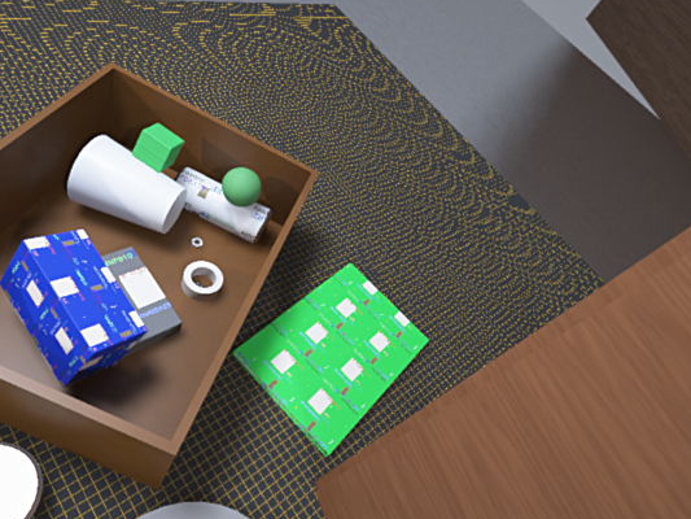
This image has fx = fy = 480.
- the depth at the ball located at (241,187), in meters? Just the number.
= 0.604
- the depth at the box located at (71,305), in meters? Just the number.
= 0.426
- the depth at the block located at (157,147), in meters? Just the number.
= 0.570
